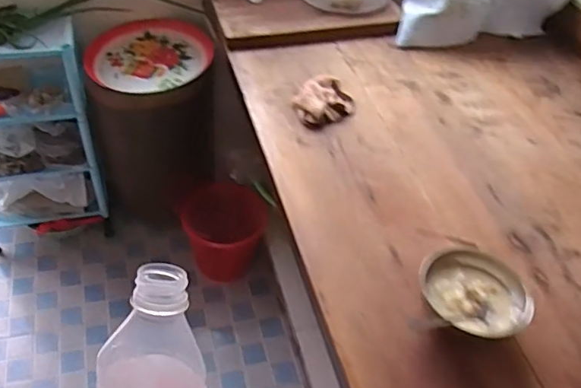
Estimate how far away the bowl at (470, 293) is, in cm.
80.3
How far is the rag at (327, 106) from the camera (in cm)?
113.4
